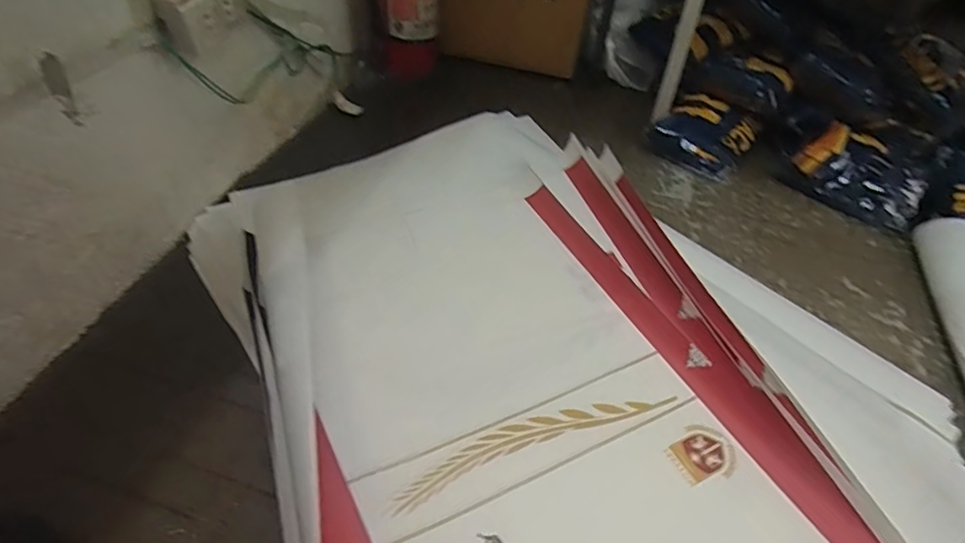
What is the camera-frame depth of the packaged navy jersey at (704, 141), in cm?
113.7
